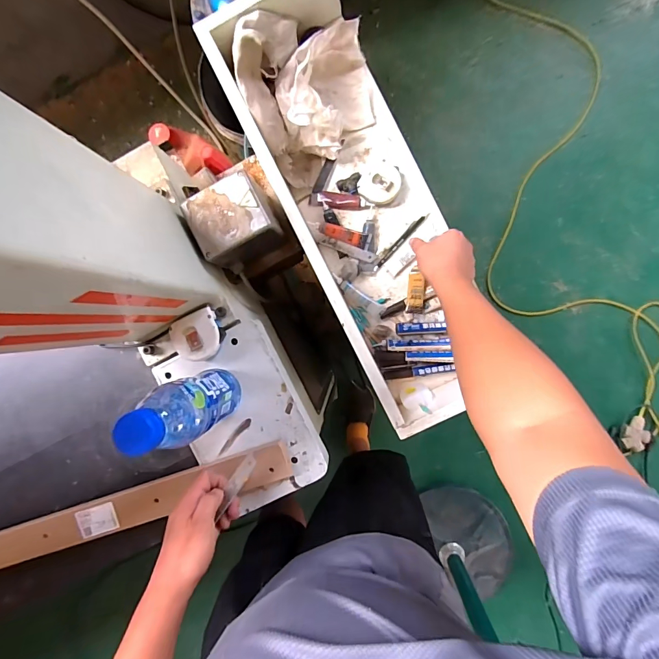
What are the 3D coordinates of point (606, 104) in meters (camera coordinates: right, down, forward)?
(0.953, -0.773, 1.303)

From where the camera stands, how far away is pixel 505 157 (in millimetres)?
1253

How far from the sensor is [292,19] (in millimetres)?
583

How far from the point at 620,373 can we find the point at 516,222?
59.7 centimetres

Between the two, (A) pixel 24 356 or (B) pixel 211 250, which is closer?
(B) pixel 211 250

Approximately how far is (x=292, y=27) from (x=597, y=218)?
1211mm

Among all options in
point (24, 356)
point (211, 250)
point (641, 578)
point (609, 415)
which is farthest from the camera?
point (609, 415)

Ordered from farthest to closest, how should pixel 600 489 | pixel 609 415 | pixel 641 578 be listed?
pixel 609 415 > pixel 600 489 > pixel 641 578

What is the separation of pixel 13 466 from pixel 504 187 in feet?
4.728

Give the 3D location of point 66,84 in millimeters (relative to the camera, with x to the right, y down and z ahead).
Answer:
(-854, -795, 1231)

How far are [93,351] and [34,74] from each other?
1.102 m

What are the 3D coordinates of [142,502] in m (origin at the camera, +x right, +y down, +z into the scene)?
(-0.265, 0.245, 0.537)

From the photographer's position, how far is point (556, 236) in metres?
1.278

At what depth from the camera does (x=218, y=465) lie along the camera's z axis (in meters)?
0.493

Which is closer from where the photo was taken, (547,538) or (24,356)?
(547,538)

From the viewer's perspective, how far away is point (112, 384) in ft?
1.876

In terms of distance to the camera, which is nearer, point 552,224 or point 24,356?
point 24,356

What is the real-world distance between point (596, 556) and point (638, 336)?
1.359m

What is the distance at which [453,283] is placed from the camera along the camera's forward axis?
481 millimetres

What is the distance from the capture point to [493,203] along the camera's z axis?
1.249m

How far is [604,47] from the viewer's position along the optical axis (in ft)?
4.238

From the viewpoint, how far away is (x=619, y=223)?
128.7 centimetres

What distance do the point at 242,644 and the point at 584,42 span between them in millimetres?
1768
